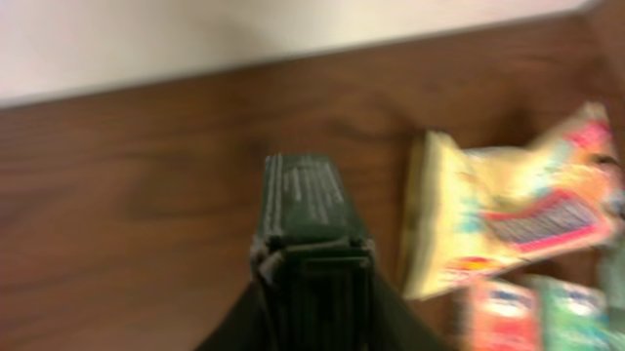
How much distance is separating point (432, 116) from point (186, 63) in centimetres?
22.5

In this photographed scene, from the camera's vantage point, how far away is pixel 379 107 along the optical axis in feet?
0.961

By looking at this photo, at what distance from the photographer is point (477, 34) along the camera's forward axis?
0.350 m

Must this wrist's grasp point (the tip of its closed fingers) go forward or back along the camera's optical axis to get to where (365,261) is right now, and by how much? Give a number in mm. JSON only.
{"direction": "back", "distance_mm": 18}

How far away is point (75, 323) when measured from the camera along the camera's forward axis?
196 mm

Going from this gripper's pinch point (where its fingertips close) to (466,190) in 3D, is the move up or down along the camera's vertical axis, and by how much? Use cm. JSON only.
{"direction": "up", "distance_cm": 2.2}

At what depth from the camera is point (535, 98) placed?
1.135 ft

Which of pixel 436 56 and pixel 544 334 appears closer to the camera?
pixel 544 334

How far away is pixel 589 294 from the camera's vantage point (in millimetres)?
272

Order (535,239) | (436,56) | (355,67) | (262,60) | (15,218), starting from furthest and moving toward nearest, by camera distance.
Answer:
(436,56) → (355,67) → (262,60) → (535,239) → (15,218)

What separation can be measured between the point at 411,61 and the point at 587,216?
0.650 ft

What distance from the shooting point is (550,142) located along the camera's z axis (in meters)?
0.279

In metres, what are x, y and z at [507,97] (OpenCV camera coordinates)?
(0.211, -0.083, 0.336)

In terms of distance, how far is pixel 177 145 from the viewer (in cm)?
23.9

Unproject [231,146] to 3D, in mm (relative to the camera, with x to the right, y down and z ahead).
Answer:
(-61, -22, 249)

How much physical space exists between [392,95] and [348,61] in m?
0.052

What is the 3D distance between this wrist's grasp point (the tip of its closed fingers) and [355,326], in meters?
0.022

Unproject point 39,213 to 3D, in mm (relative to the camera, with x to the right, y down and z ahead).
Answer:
(-178, 26, 207)

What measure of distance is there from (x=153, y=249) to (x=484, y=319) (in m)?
0.246

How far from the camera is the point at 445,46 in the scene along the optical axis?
1.094ft

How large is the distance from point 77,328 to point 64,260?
0.141 feet

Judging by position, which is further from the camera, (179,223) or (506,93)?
(506,93)

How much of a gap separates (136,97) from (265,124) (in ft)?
0.327

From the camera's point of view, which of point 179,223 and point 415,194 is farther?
point 415,194

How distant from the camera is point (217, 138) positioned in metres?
0.248

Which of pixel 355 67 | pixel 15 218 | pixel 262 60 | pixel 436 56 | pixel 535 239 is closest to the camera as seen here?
pixel 15 218

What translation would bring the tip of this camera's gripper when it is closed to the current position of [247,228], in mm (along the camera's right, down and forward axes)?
(-46, 6, 141)
